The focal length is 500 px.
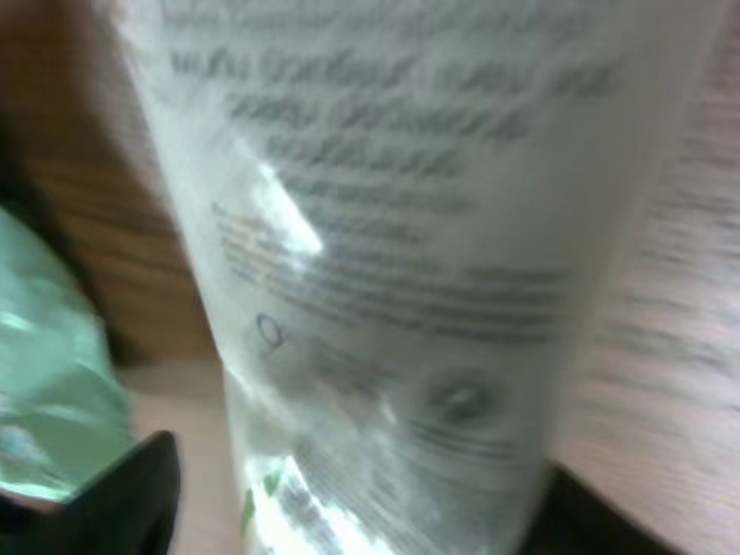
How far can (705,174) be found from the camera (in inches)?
2.74

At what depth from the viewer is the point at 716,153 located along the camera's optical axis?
67mm

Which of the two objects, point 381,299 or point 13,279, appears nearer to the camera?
point 381,299

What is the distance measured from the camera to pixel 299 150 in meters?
0.067

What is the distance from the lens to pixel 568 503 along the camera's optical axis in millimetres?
69

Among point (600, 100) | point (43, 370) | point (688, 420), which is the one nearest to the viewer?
point (600, 100)

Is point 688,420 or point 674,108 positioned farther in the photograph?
point 688,420

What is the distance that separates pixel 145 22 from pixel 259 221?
0.038m

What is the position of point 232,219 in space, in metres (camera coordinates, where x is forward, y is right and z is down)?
(0.079, -0.022, -0.009)

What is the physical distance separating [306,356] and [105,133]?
0.065m

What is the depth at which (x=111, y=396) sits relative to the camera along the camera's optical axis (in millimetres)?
146

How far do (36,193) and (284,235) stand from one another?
0.288 ft

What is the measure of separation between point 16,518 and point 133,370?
1.180 ft

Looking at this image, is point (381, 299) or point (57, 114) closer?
point (381, 299)

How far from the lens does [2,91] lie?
0.336ft

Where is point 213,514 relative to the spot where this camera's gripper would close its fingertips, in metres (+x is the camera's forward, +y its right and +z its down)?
(0.137, -0.067, 0.078)

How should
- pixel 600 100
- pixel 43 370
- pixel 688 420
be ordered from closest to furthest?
pixel 600 100, pixel 688 420, pixel 43 370

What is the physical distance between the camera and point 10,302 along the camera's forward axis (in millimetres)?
111

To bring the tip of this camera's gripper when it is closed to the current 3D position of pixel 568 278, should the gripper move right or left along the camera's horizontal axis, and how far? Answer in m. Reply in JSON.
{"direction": "right", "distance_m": 0.038}

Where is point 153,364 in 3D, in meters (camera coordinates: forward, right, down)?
(0.158, -0.071, 0.028)

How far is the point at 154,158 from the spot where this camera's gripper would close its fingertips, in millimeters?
70

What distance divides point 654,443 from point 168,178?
114mm

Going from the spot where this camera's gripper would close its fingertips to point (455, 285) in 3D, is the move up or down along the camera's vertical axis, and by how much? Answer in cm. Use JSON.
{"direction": "up", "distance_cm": 3.3}

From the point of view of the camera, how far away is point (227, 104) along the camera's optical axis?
0.070 metres

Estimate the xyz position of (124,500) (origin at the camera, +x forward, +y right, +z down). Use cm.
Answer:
(7.0, -3.6, 3.3)

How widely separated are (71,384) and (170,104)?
9.5cm

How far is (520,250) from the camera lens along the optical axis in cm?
7.1
